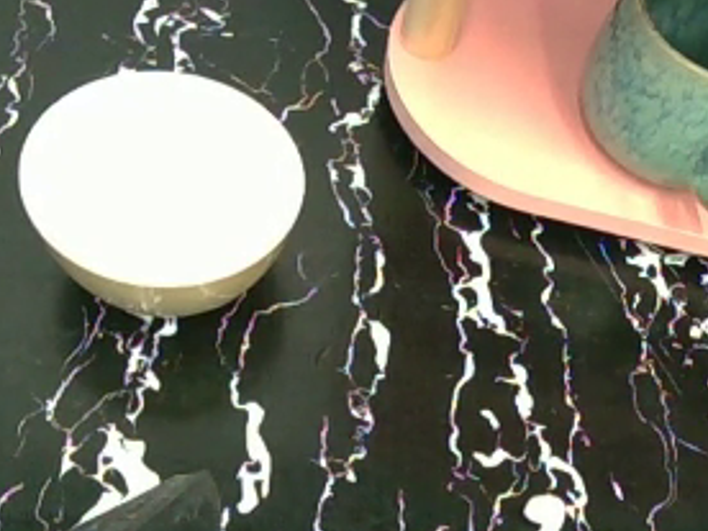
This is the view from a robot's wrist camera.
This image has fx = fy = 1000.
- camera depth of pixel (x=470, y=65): 557 mm
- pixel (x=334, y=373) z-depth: 473 mm
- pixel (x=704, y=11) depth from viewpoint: 510 mm
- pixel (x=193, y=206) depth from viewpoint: 471 mm
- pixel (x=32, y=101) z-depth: 541 mm
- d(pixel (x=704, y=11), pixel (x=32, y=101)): 344 mm
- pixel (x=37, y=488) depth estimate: 427 mm
